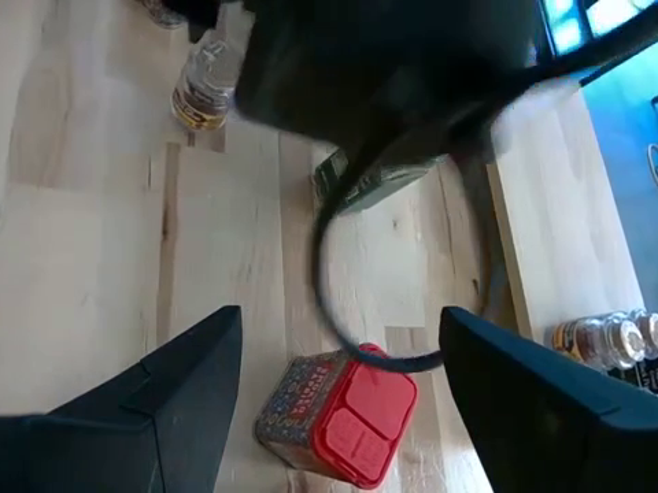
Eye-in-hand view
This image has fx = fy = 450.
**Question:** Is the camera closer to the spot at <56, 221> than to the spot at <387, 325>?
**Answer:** Yes

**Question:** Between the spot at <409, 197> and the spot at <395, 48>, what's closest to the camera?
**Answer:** spot at <395, 48>

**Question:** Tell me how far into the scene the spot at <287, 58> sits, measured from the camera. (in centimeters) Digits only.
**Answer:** 11.1

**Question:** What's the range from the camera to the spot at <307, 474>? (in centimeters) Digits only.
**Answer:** 28.9

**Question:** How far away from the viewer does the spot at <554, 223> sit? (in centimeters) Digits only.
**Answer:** 44.4

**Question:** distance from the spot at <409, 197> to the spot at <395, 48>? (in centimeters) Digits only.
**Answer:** 31.7

